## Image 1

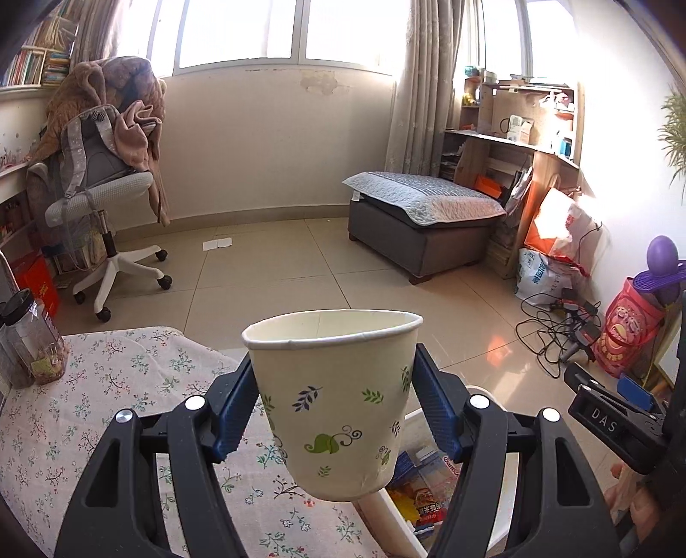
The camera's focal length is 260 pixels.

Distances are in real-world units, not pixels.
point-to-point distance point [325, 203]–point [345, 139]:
466 mm
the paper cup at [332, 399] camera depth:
78 mm
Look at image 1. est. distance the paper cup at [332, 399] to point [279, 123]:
1705 mm
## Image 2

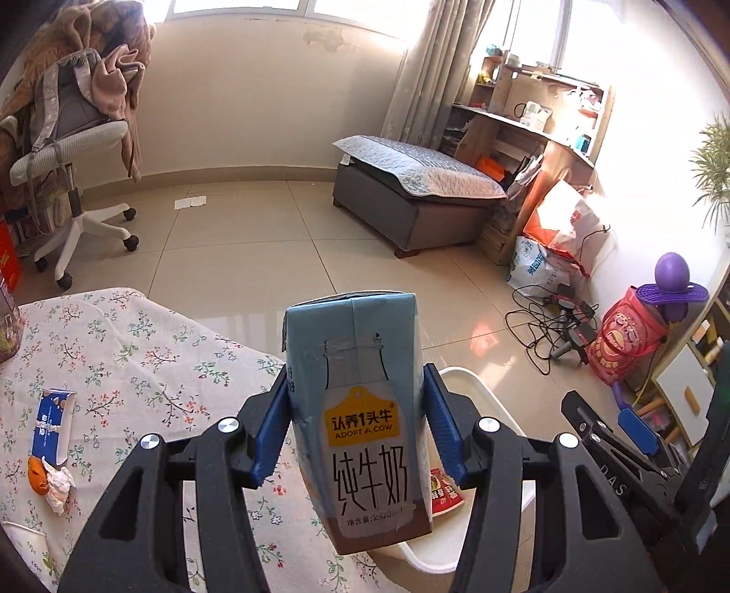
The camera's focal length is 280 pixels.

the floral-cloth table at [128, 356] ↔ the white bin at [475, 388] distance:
486 mm
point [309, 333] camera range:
95 mm
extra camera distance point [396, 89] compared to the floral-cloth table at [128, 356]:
937 mm
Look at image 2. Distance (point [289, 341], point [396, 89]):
1644 mm
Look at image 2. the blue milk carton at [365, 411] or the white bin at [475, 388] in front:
the blue milk carton
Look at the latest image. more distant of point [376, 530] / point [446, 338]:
point [446, 338]
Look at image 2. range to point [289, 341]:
95 mm
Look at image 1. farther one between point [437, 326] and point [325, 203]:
point [325, 203]
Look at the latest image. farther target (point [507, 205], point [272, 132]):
point [272, 132]
